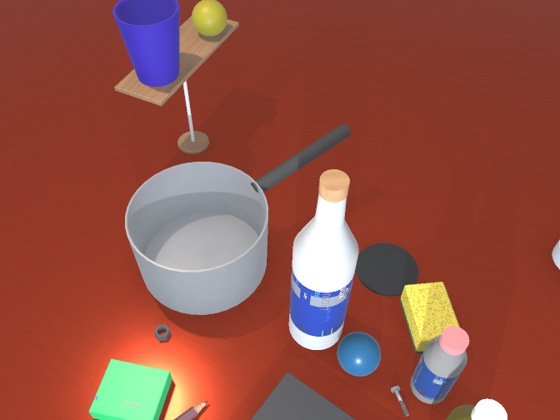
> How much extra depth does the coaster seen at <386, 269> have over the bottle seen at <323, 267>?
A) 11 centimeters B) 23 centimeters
B
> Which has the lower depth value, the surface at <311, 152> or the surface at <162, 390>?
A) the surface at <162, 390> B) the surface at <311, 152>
A
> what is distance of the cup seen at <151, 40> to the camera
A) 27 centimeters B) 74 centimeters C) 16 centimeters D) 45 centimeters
B
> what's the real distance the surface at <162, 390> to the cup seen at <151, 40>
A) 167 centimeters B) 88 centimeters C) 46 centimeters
C
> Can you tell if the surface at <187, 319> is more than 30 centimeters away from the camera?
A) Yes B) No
A
